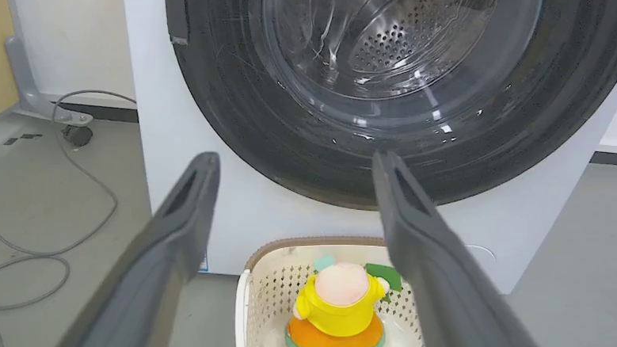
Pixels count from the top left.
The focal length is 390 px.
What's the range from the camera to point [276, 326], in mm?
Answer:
616 mm.
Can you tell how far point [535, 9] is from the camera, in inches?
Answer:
16.4 in.
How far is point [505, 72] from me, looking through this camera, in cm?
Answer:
46.2 cm.
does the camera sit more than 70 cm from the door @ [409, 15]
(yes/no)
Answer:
No.
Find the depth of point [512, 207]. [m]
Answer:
0.566 m.
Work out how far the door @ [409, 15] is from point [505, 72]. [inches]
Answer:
5.3 in.
